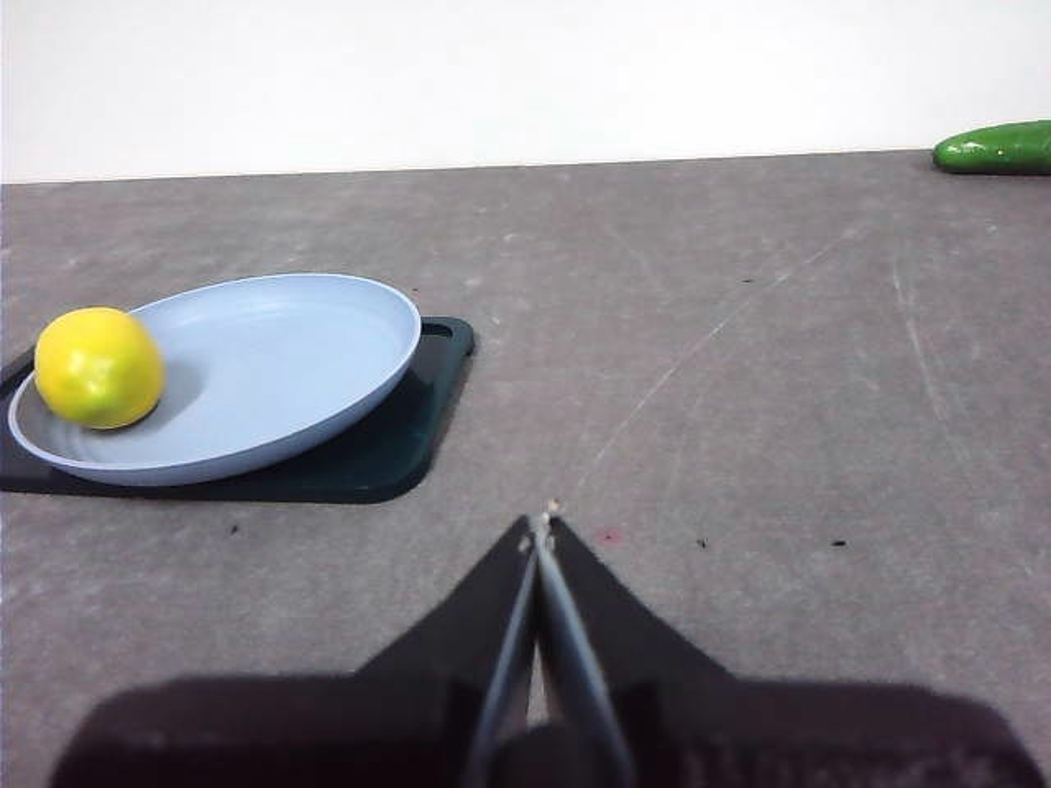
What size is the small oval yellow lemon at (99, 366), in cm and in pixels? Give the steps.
Actual size ≈ 6.2 cm
Opposite edges: (99, 307), (99, 429)
Size in the image = 429 - 307 = 122 px
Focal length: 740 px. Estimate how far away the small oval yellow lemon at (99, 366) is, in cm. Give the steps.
Distance = focal length × actual size / size in the image = 740 × 6.2 / 122 = 37.6 cm
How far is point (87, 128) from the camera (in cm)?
76.2
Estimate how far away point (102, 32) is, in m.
0.711
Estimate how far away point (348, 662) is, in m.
0.260
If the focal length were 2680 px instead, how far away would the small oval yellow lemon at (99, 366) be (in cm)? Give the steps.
Distance = focal length × actual size / size in the image = 2680 × 6.2 / 122 = 136.2 cm
